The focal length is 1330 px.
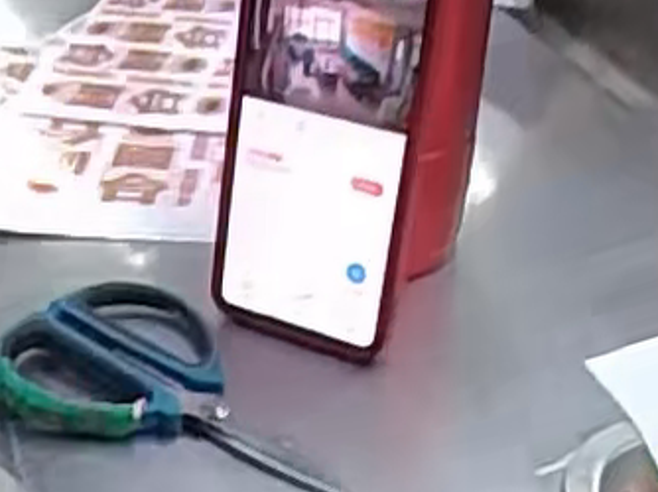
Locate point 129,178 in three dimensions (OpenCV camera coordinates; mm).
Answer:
(-102, -35, 680)

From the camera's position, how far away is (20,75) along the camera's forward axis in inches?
31.00

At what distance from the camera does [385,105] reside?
513mm

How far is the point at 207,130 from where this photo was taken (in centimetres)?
73.8

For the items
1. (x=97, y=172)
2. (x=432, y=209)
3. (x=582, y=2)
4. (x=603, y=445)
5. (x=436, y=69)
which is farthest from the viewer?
(x=582, y=2)

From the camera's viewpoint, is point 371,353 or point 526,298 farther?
point 526,298

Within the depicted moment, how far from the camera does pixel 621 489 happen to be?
0.463 meters

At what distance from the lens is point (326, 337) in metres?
0.556

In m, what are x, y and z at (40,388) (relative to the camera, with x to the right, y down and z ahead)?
(-0.114, 0.056, 0.517)

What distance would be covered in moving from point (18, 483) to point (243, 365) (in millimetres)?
121

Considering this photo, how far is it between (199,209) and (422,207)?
0.136 meters

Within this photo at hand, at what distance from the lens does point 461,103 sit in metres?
0.566

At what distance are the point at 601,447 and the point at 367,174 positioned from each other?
14.1cm

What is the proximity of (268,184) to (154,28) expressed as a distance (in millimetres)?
341

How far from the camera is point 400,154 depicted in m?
0.520

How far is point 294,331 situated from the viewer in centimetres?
55.9

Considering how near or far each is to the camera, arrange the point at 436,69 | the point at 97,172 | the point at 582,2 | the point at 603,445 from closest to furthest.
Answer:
the point at 603,445
the point at 436,69
the point at 97,172
the point at 582,2

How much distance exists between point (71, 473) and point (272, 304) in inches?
4.61

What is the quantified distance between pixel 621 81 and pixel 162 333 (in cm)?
41.0

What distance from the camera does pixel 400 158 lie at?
20.54 inches

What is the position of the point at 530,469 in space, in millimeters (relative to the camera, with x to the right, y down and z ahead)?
(76, 84, 498)

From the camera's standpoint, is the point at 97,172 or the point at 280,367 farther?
the point at 97,172
